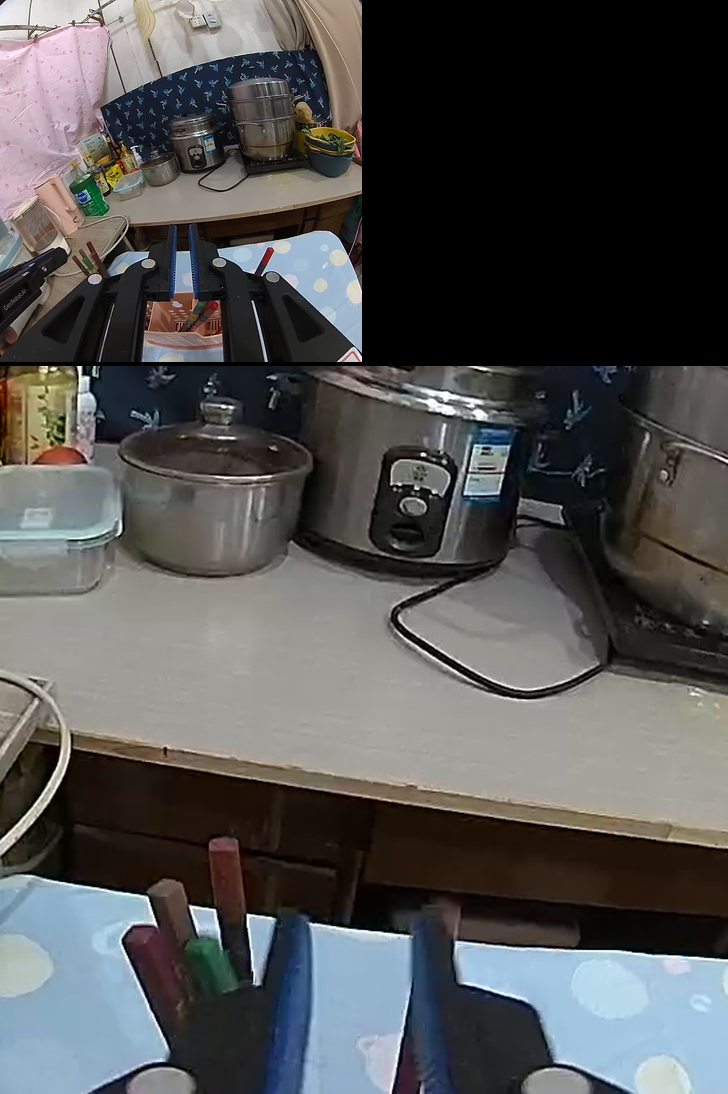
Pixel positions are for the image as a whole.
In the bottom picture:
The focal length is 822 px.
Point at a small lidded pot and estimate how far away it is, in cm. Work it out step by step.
Position in the image: (213, 493)
Edges: (122, 489), (304, 489)
Size in pixels = 304 - 122 = 182 px
True size ≈ 17.4 cm
Distance from the camera = focal length × true size / size in pixels = 822 × 17.4 / 182 = 78.6 cm
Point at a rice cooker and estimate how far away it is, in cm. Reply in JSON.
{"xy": [425, 439], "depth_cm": 73.2}
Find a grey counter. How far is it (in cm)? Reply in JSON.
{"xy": [305, 666], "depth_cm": 66.1}
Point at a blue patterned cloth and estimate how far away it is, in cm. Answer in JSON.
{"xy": [692, 1026], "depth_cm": 44.4}
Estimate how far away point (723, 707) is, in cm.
72.2
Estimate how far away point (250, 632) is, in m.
0.689
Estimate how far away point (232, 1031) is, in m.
0.091
